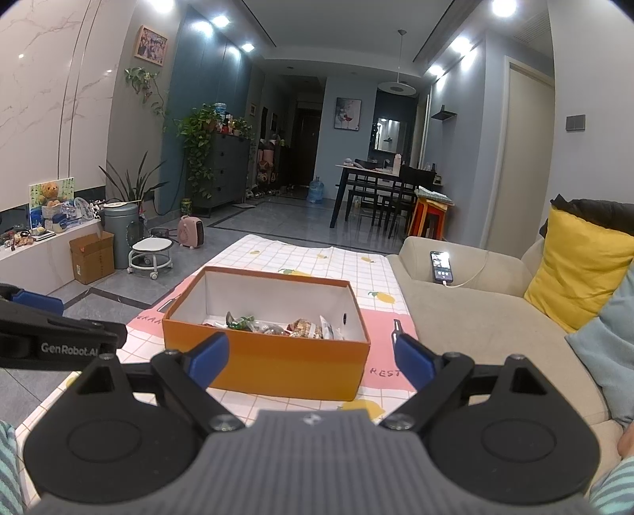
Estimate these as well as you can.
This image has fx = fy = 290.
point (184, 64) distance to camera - 228 centimetres.
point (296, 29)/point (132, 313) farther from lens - Point (296, 29).
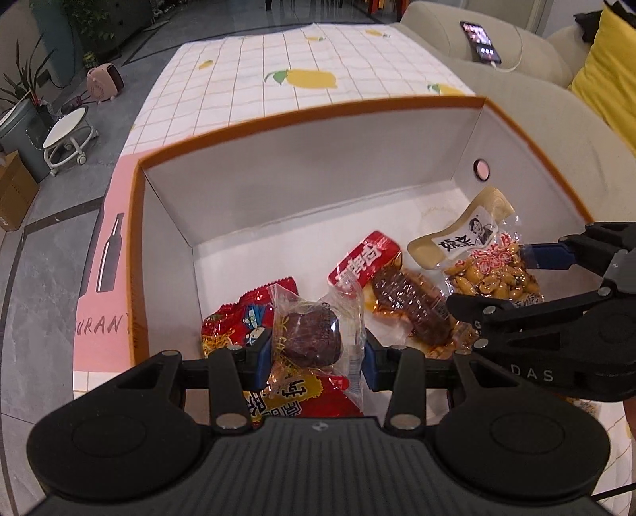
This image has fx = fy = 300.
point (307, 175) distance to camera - 23 centimetres.
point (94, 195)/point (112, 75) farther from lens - Point (112, 75).
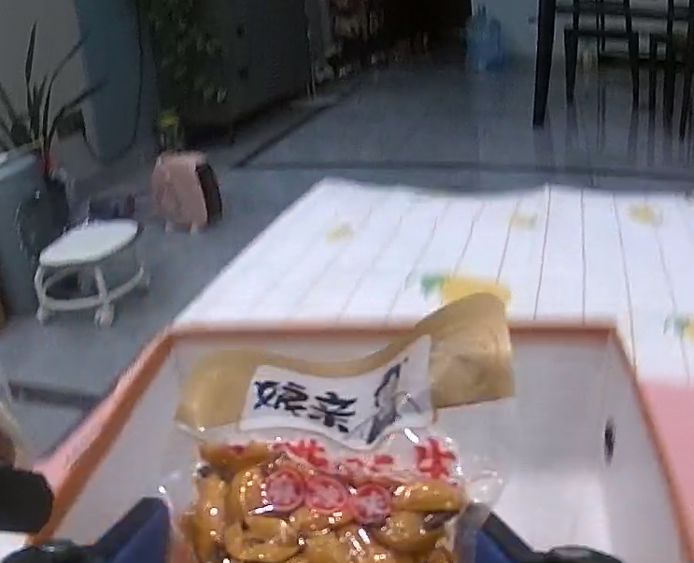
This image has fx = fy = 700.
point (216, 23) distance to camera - 295 centimetres.
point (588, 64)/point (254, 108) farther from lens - Point (588, 64).
